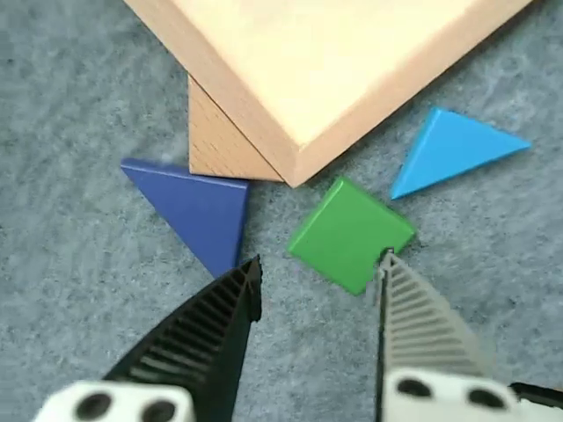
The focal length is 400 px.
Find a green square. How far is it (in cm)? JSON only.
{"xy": [340, 239], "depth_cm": 14.5}
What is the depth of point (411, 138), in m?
0.142
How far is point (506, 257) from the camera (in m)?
0.155
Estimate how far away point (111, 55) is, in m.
0.139
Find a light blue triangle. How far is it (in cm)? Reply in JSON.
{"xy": [454, 144], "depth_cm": 13.1}
